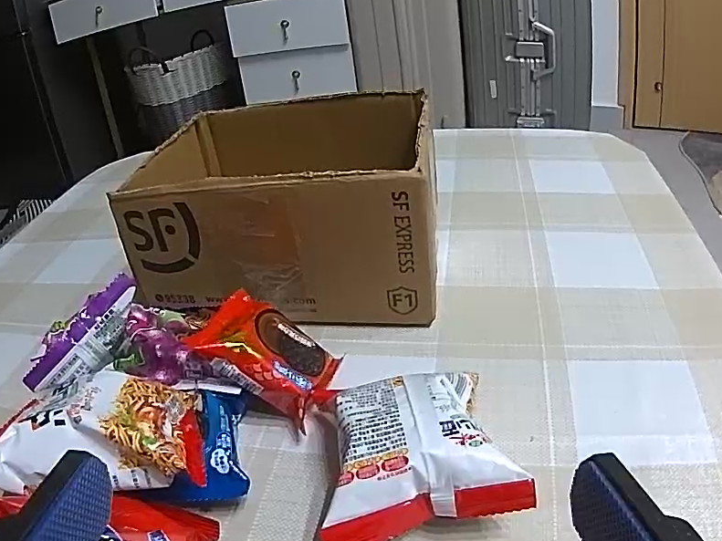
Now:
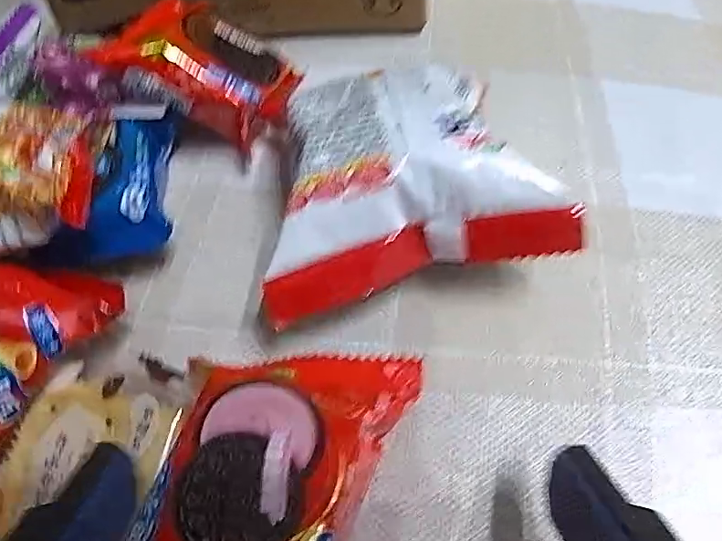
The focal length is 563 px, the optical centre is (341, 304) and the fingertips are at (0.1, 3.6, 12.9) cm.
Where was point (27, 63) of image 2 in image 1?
[122, 324]
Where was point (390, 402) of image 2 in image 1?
out of view
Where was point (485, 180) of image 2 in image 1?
[471, 465]
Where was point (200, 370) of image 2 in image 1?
out of view
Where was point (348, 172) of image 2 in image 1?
[380, 460]
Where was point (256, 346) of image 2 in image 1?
out of view
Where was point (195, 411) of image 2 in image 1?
out of view
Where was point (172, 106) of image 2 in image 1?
[246, 387]
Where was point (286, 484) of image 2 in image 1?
out of view
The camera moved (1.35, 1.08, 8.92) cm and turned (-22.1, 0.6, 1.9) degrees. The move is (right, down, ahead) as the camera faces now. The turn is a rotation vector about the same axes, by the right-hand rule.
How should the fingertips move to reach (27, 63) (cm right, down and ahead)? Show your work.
In image 1: (122, 324)
Lens distortion: too large to triangulate
Depth by eye: about 23.7 cm
Right of the camera: about -16.2 cm
Down from the camera: about -12.4 cm
Offset = (right, down, depth) - fingertips = (-16.2, -12.4, 23.7) - (0.1, 3.6, 12.9) = (-16.3, -16.0, 10.8) cm
If I closed now, would that point be between the fingertips? no
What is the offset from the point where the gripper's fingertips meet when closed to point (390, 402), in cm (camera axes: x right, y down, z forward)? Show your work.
In image 1: out of view, so can't triangulate
Depth by eye: about 15.3 cm
Right of the camera = (x - centre x) * depth / focal length = (390 - 341) * 15.3 / 563 = 1.3 cm
Down from the camera = (y - centre y) * depth / focal length = (402 - 304) * 15.3 / 563 = 2.7 cm
Offset = (right, down, depth) - fingertips = (1.3, 2.7, 15.3) - (0.1, 3.6, 12.9) = (1.2, -0.9, 2.4) cm
If I closed now, would that point be between the fingertips? no
